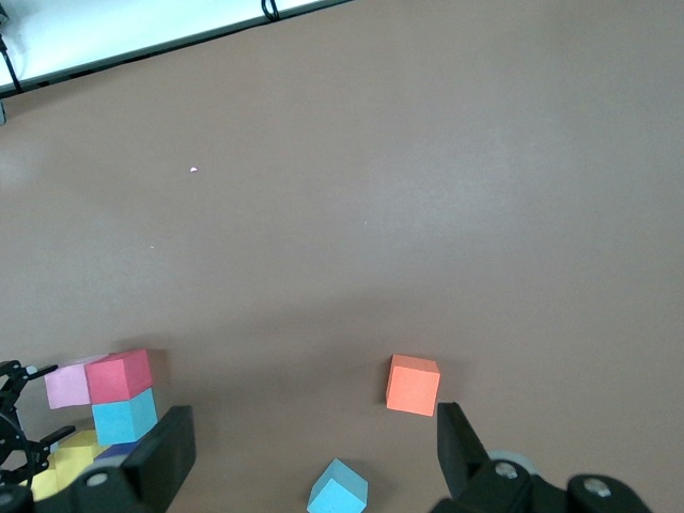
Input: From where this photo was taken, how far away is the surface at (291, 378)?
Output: The distance from the camera to the surface at (291, 378) is 623 mm.
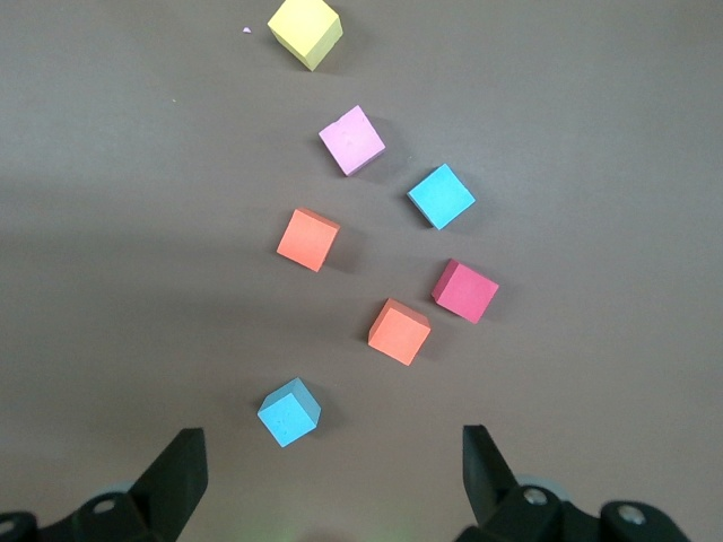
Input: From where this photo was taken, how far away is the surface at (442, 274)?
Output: The distance from the camera to the surface at (442, 274) is 615 mm.
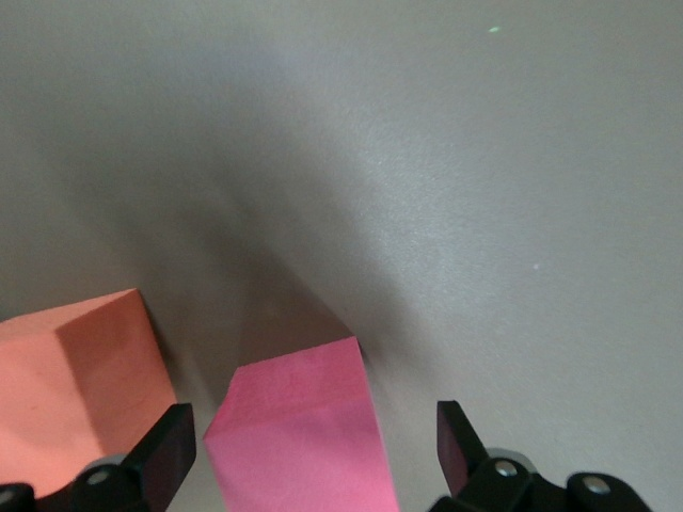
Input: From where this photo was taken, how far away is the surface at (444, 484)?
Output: The distance from the camera to the surface at (444, 484) is 205 mm.
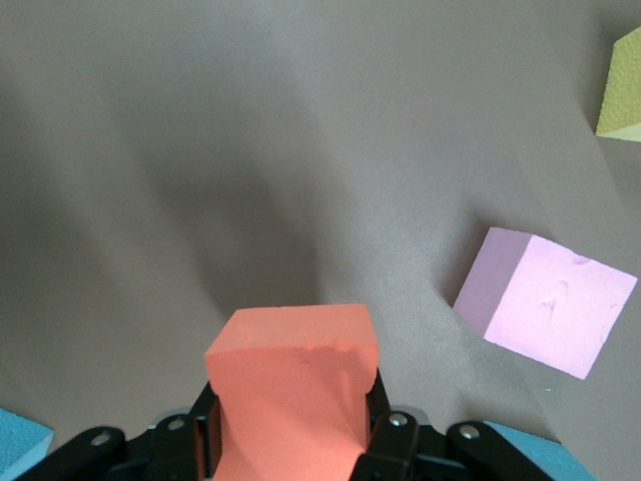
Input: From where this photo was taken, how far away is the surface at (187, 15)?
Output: The distance from the camera to the surface at (187, 15) is 254 mm.
